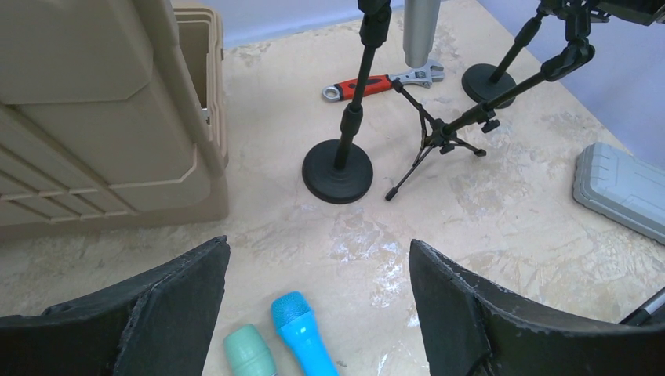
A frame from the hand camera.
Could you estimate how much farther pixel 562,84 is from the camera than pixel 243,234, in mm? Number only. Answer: 258
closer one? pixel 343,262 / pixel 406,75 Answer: pixel 343,262
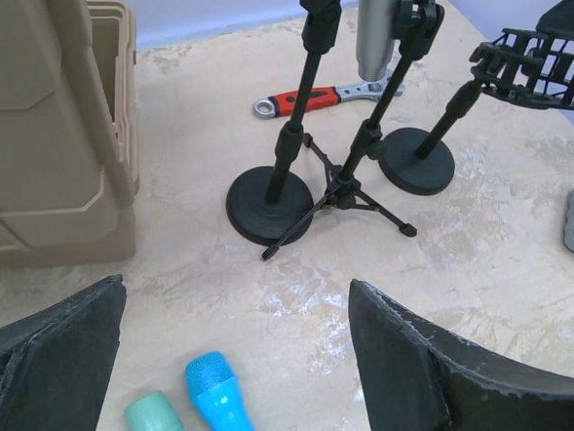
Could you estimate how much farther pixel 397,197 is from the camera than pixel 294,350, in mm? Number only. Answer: 128
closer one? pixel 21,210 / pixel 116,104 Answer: pixel 21,210
